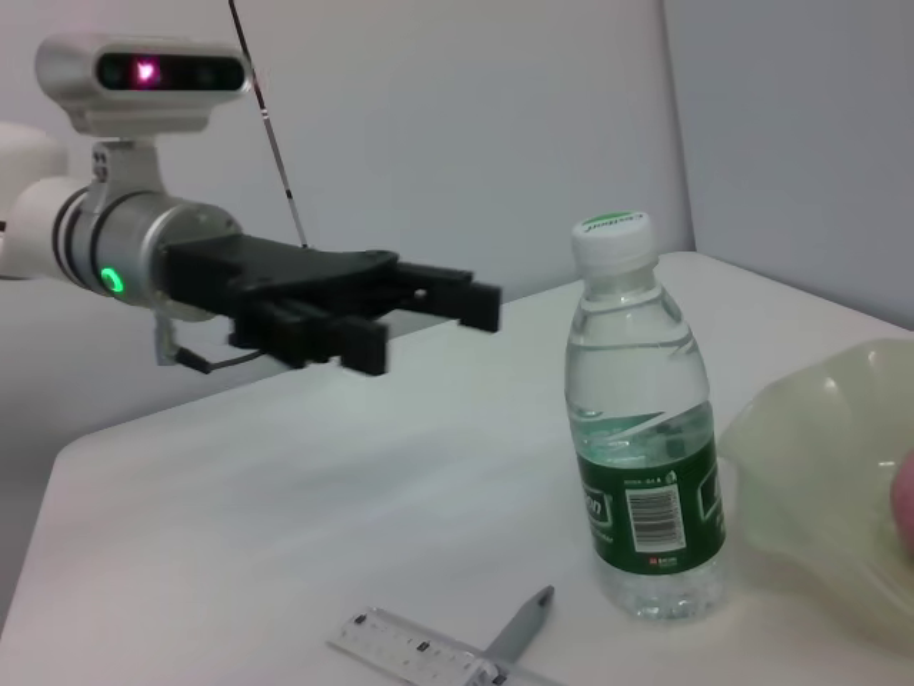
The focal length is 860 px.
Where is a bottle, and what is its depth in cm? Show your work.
Location: (636, 378)
Opposite edges: (616, 213), (664, 617)
Size in pixels = √((664 - 616)² + (617 - 213)²) = 407 px
Actual size ≈ 17.7 cm
Distance = focal length · actual size / size in pixels = 860 · 17.7 / 407 = 37.4 cm
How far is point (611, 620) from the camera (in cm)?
39.2
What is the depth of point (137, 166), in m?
0.40
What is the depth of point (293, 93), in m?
0.73
